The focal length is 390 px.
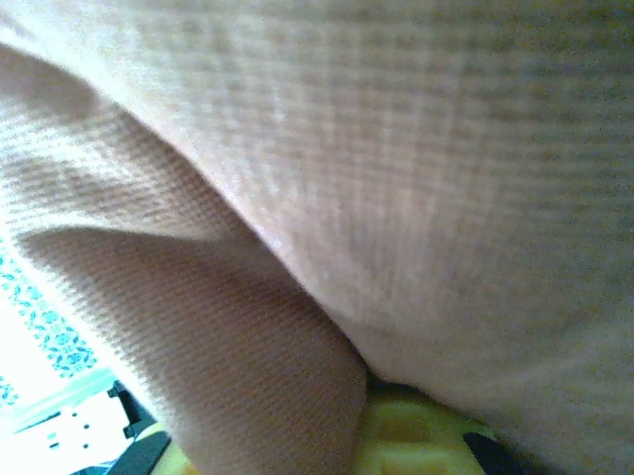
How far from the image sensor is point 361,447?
6.0 cm

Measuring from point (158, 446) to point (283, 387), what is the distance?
22 mm

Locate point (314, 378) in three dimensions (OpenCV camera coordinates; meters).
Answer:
(0.000, 0.022, 0.062)

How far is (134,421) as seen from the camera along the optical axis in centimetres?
42.6

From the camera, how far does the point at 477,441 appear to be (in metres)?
0.060

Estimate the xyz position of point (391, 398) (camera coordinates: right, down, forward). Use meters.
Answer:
(0.014, 0.030, 0.074)

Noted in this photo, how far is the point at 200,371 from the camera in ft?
0.176

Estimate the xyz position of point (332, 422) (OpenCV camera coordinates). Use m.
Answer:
(0.002, 0.029, 0.062)

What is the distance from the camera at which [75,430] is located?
1.299 ft

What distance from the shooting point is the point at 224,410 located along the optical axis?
0.053m

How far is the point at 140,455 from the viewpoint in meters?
0.058

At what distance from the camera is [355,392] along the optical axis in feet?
0.221

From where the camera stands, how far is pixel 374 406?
0.234 ft
